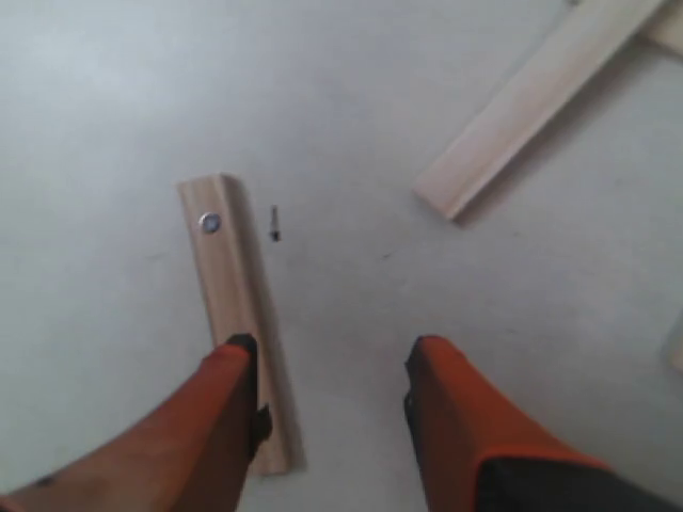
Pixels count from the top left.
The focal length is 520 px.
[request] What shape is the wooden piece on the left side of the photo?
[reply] It is a long, narrow, flat rectangle.
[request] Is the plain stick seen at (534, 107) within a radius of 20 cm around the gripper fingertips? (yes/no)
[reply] Yes
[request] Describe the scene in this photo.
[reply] A gripper with two orange and black fingers reaches in from the bottom over a pale grey surface. A flat wooden strip with a small round mark near one end lies on the left, partly behind a finger, and another wooden strip lies at an angle in the upper right. Bits of other wooden-looking pieces show at the right edge, and there is a small dark mark or object on the surface.
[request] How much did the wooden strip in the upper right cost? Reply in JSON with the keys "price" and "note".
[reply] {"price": null, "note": "The photo doesn't show what the strip cost, so I can't tell."}
